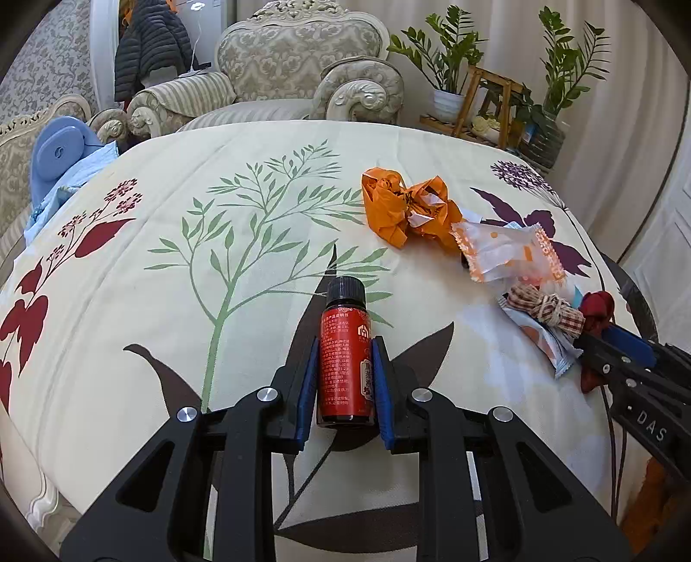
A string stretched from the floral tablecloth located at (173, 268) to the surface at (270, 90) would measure 155.1 cm.
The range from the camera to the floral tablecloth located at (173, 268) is 15.8 cm.
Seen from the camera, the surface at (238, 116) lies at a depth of 84.8 cm.
